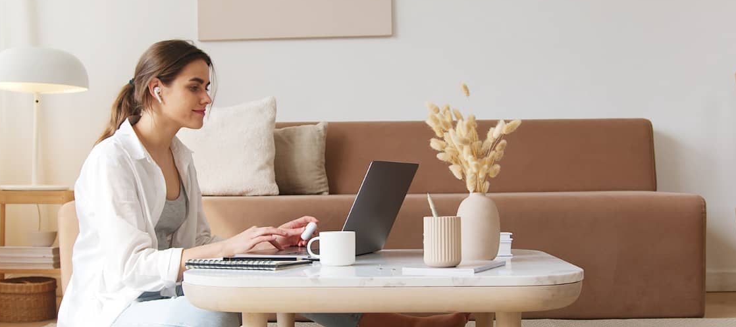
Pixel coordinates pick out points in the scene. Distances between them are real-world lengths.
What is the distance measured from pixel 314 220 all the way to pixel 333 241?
0.36 metres

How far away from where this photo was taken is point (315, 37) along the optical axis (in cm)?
373

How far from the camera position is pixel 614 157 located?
3481mm

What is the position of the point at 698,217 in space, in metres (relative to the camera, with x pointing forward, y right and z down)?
(2.80, 1.22, 0.20)

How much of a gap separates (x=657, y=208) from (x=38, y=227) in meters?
2.87

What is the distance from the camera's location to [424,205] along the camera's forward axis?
9.19 feet

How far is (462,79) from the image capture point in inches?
147

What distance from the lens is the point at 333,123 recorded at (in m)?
3.50

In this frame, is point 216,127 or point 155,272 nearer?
point 155,272

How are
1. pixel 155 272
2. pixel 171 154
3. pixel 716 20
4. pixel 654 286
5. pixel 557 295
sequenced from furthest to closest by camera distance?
1. pixel 716 20
2. pixel 654 286
3. pixel 171 154
4. pixel 155 272
5. pixel 557 295

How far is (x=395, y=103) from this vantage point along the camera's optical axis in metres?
3.72

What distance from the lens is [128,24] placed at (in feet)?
12.3

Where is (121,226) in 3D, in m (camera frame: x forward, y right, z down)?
(1.71, -0.57, 0.14)

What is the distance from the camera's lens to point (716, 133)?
12.1ft

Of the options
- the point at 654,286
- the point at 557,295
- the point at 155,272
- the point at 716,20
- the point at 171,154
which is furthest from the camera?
the point at 716,20

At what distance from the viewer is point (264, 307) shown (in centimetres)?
138

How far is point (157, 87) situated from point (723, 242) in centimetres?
289

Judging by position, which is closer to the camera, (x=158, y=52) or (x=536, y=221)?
(x=158, y=52)

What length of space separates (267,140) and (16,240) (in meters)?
1.52

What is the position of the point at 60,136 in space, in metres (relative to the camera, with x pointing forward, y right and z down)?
(3.77, -1.57, -0.14)

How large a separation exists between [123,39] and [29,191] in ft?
3.38

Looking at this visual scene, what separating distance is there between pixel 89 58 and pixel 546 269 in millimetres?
2975

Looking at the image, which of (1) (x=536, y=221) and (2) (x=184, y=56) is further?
(1) (x=536, y=221)
